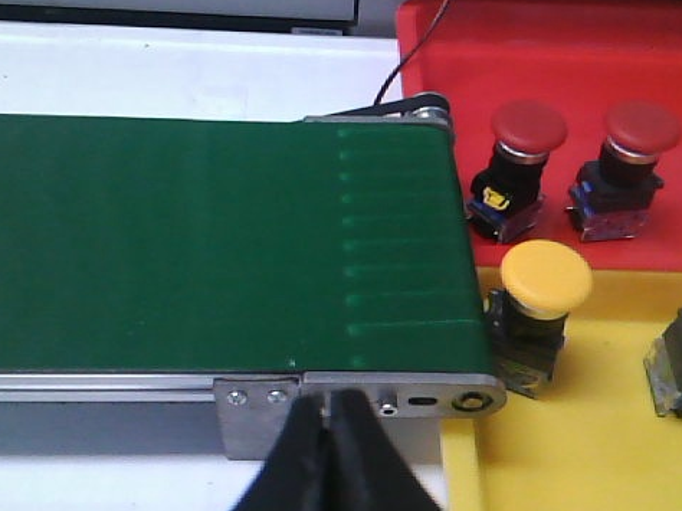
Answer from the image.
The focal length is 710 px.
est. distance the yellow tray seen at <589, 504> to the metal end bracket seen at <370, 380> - 12 cm
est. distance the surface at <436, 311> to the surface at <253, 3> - 34 cm
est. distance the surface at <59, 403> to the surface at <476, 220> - 24 cm
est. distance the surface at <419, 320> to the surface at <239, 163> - 12 cm
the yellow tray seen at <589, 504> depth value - 31 cm
